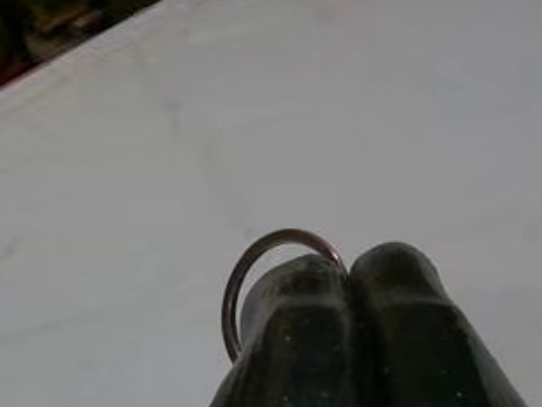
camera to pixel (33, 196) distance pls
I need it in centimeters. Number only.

28.1

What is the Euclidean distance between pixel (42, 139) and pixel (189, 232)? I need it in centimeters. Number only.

11.8

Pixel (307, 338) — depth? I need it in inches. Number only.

2.7

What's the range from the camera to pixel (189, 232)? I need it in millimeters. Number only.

244

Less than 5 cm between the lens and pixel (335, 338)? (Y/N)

N

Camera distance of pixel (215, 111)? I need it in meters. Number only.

0.327

